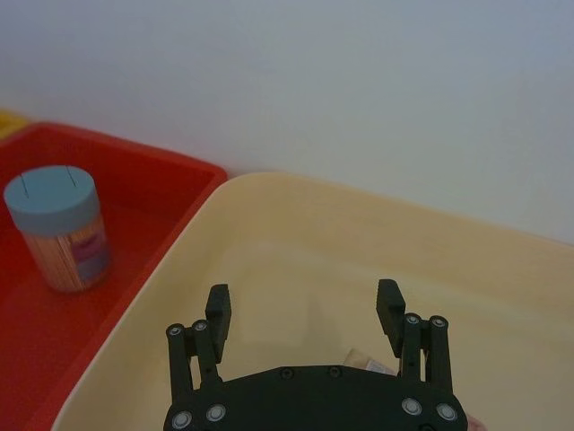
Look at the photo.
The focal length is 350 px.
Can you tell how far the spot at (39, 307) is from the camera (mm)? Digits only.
244
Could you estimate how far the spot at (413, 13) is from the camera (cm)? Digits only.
20.8
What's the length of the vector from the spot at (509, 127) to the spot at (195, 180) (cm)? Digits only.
23.5
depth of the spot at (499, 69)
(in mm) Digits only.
213
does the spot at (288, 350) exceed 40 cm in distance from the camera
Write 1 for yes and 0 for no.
0
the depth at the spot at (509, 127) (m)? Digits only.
0.232
